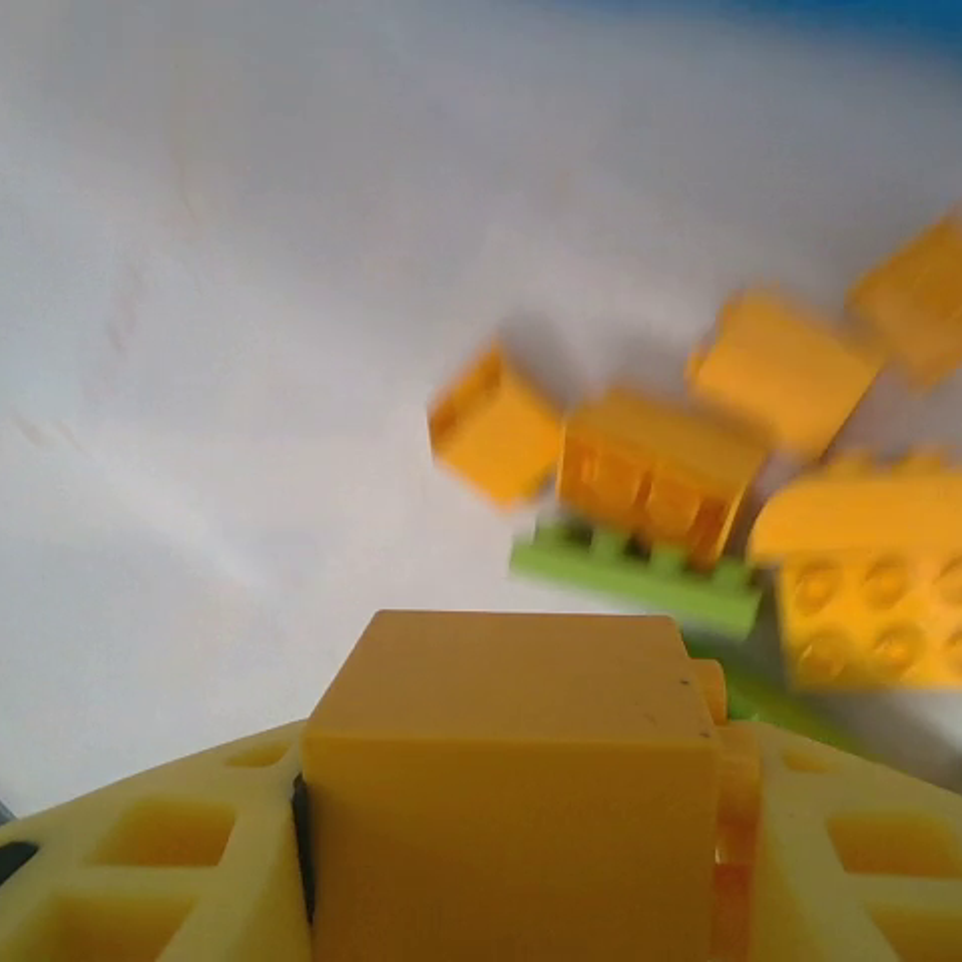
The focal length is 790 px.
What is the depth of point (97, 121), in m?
0.31
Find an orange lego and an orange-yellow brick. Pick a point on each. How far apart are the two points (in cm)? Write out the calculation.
Orange lego: pixel (890, 602), depth ≈ 18.5 cm
Orange-yellow brick: pixel (494, 429), depth ≈ 21.5 cm
Gap in the image plane ≈ 10.4 cm
Depth gap = 21.5 - 18.5 = 3.0 cm
Total distance = √(gap in the image plane² + depth gap²) = √(10.4² + 3.0²) = 10.8 cm
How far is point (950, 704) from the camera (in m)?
0.20
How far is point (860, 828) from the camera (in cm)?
6.8
